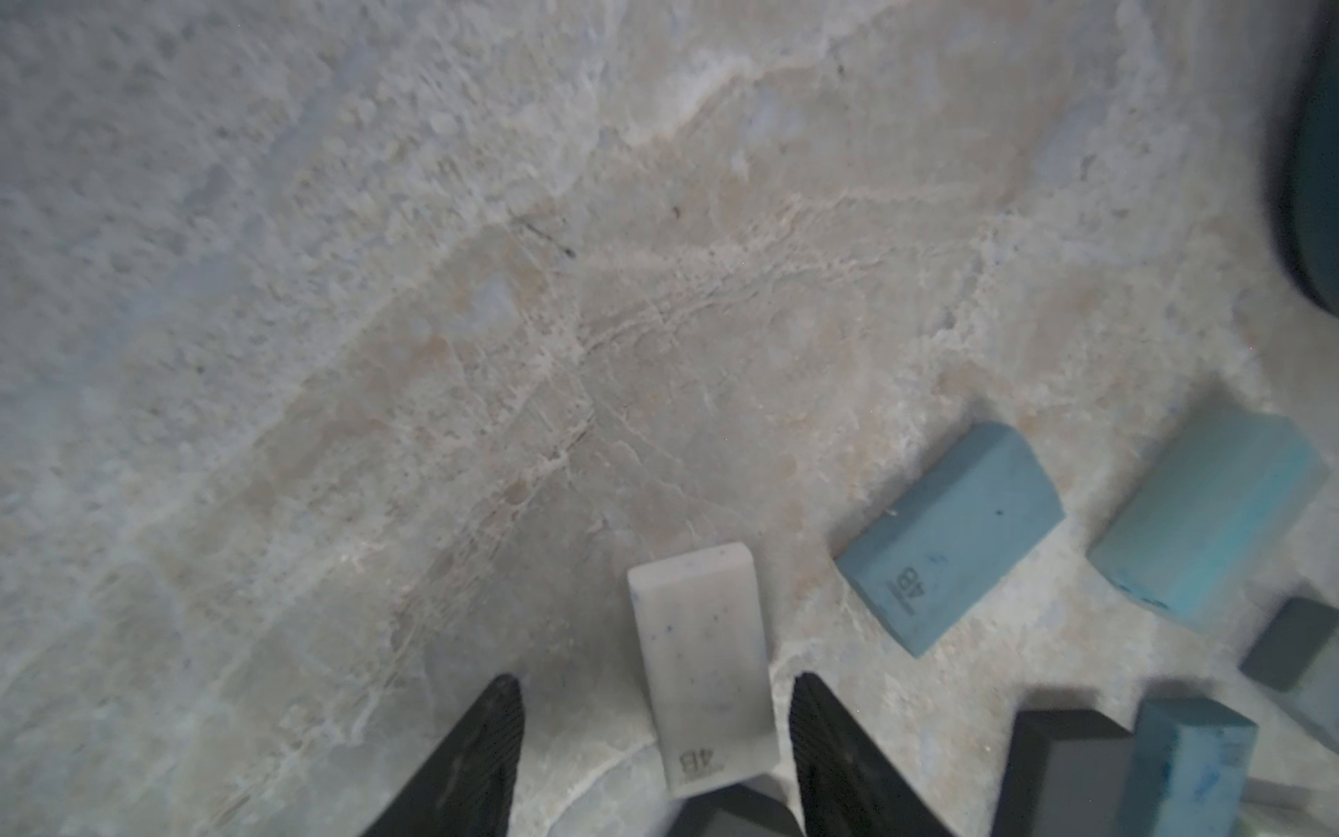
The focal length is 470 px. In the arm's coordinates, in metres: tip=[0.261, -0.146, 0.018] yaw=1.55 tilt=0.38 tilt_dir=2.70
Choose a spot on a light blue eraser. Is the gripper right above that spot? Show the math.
Light blue eraser: pixel (936, 550)
Spot straight below the gripper: (660, 691)
Offset right in the image ≈ 0.056 m
Offset up in the image ≈ 0.026 m
Image right, in the arm's axes = (cos(yaw), sin(yaw)) = (cos(1.55), sin(1.55)) = (0.021, 1.000)
Image up, in the arm's axes = (-sin(yaw), cos(yaw)) = (-1.000, 0.021)
Move = offset right × image right + offset up × image up = 0.056 × (0.021, 1.000) + 0.026 × (-1.000, 0.021) = (-0.025, 0.057) m
Target = tip + move = (0.261, -0.146) + (-0.025, 0.057) = (0.236, -0.089) m
Length of the move = √((-0.025)² + 0.057²) = 0.062 m
Lined up (within 0.02 m)? 0.062 ≥ 0.02, so no
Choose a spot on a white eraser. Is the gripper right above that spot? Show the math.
White eraser: pixel (694, 594)
Spot straight below the gripper: (660, 691)
Offset right in the image ≈ 0.007 m
Offset up in the image ≈ 0.020 m
Image right, in the arm's axes = (cos(yaw), sin(yaw)) = (cos(1.55), sin(1.55)) = (0.021, 1.000)
Image up, in the arm's axes = (-sin(yaw), cos(yaw)) = (-1.000, 0.021)
Move = offset right × image right + offset up × image up = 0.007 × (0.021, 1.000) + 0.020 × (-1.000, 0.021) = (-0.020, 0.007) m
Target = tip + move = (0.261, -0.146) + (-0.020, 0.007) = (0.241, -0.139) m
Length of the move = √((-0.020)² + 0.007²) = 0.021 m
Lined up (within 0.02 m)? 0.021 ≥ 0.02, so no
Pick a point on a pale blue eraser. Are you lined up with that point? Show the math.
Pale blue eraser: pixel (1192, 739)
Spot straight below the gripper: (660, 691)
Offset right in the image ≈ 0.132 m
Offset up in the image ≈ -0.024 m
Image right, in the arm's axes = (cos(yaw), sin(yaw)) = (cos(1.55), sin(1.55)) = (0.021, 1.000)
Image up, in the arm's axes = (-sin(yaw), cos(yaw)) = (-1.000, 0.021)
Move = offset right × image right + offset up × image up = 0.132 × (0.021, 1.000) + (-0.024) × (-1.000, 0.021) = (0.027, 0.131) m
Target = tip + move = (0.261, -0.146) + (0.027, 0.131) = (0.288, -0.015) m
Length of the move = √(0.027² + 0.131²) = 0.134 m
Lined up (within 0.02 m)? 0.134 ≥ 0.02, so no
